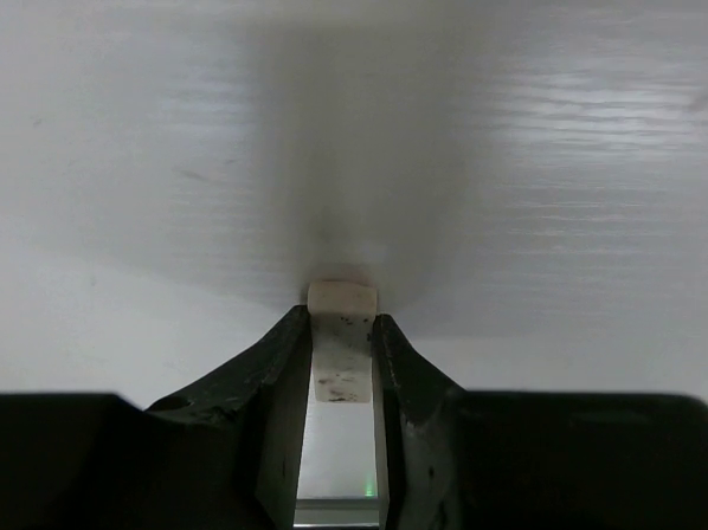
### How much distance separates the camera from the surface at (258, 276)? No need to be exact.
~0.14 metres.

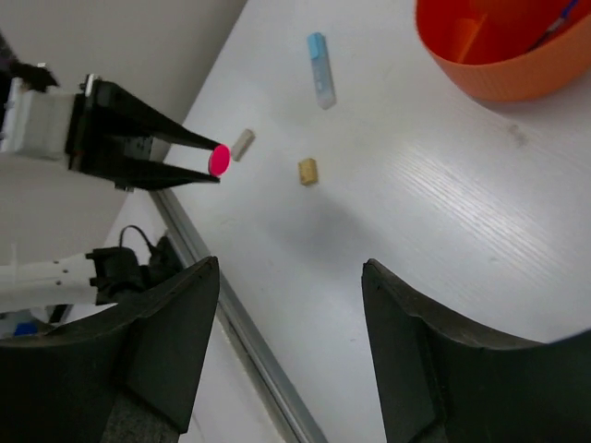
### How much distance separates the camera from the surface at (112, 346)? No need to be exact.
~0.07 metres.

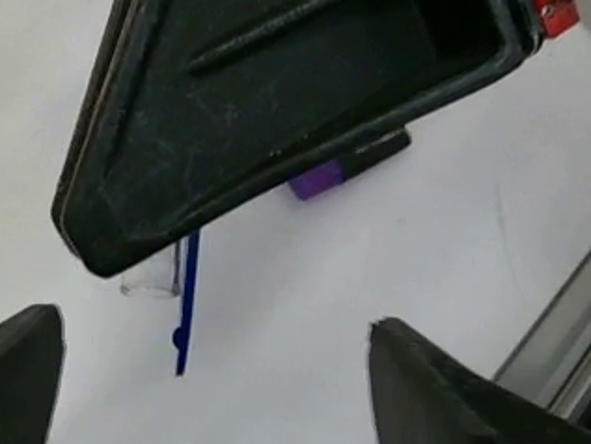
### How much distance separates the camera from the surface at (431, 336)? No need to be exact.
~0.50 metres.

